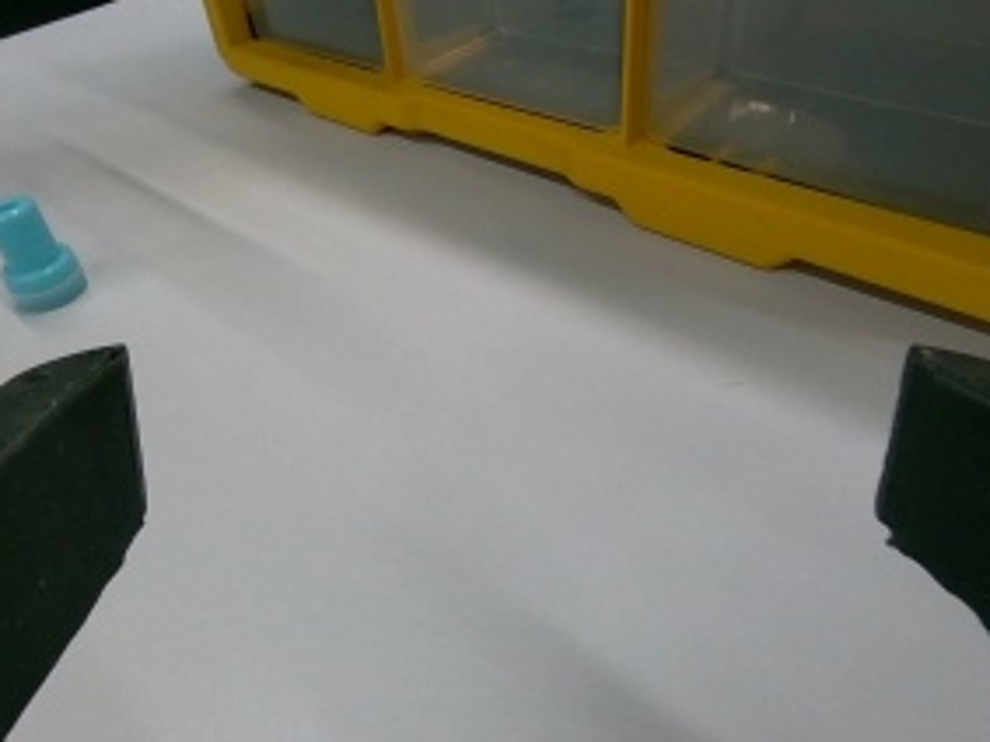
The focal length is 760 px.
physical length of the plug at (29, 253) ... 39 millimeters
